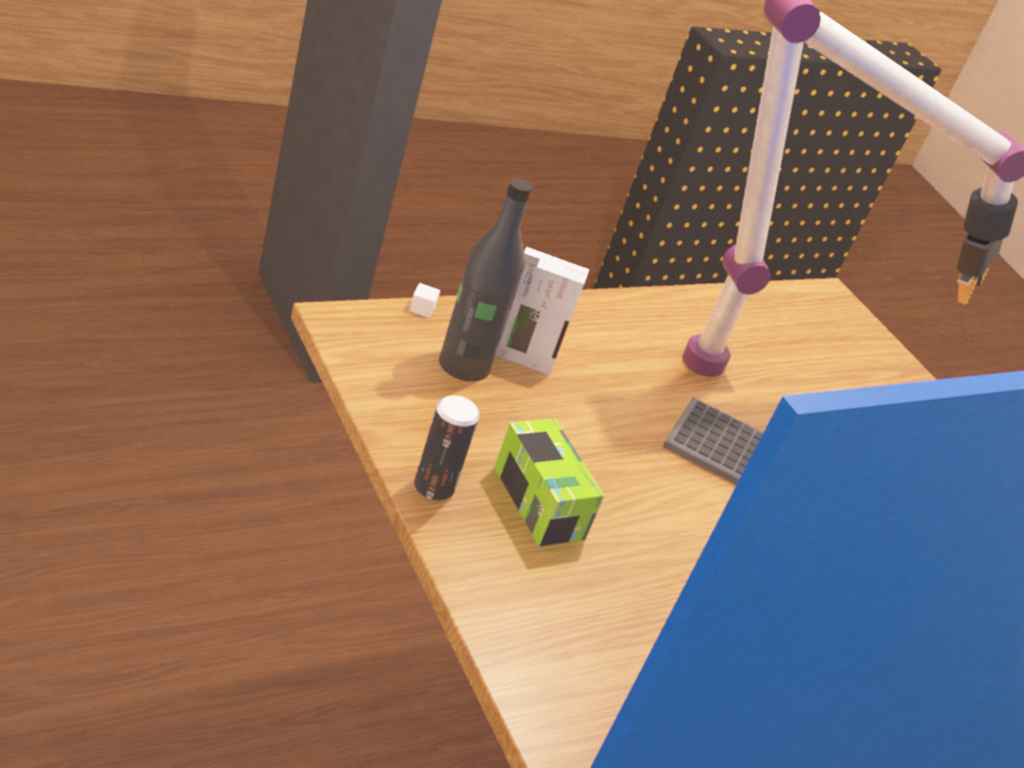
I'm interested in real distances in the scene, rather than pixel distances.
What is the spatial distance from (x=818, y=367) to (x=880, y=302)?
2.30 meters

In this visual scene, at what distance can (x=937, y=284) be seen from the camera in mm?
4443

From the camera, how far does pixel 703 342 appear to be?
1.94 meters

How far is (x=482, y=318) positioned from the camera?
67.71 inches

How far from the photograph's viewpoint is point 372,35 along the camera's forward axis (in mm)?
2641

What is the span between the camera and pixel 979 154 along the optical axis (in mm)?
1826

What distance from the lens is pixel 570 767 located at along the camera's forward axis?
1.33m

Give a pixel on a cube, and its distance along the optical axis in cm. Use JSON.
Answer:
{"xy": [424, 300], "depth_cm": 186.3}

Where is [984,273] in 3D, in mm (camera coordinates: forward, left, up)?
(2020, -749, 175)

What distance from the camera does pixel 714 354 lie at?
1945mm

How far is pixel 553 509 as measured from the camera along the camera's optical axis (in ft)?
5.02

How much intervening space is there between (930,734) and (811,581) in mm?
498

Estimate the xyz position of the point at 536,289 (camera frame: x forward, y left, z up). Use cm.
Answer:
(177.4, -3.4, 13.2)

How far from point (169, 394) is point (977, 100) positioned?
134.04 inches

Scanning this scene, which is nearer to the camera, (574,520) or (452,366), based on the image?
(574,520)

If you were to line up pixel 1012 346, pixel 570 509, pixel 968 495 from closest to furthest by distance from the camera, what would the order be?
pixel 968 495, pixel 570 509, pixel 1012 346

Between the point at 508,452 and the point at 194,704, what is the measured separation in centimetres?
104.2

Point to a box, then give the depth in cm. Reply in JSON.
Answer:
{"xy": [541, 311], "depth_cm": 179.2}

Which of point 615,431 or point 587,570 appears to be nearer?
point 587,570
